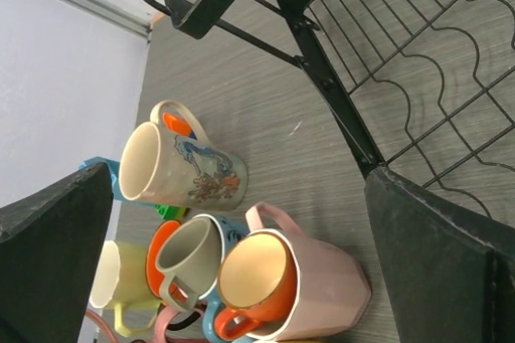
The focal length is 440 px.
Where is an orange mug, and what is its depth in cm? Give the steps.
Pixel: (259, 279)
Edges: (254, 329), (260, 234)
Apparent size = sqrt((260 - 254)**2 + (329 - 234)**2) = 95 px
True size ~ 7.1 cm
Depth = focal length * true size / apparent size = 440 * 7.1 / 95 = 32.9 cm
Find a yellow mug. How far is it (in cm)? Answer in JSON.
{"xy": [122, 294], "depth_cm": 51.5}
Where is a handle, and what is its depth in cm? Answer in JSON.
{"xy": [262, 209], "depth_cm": 40.2}
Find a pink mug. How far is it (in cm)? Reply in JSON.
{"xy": [332, 287], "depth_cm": 34.0}
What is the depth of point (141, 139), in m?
0.525
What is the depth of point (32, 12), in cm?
84.5
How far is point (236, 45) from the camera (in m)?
0.672
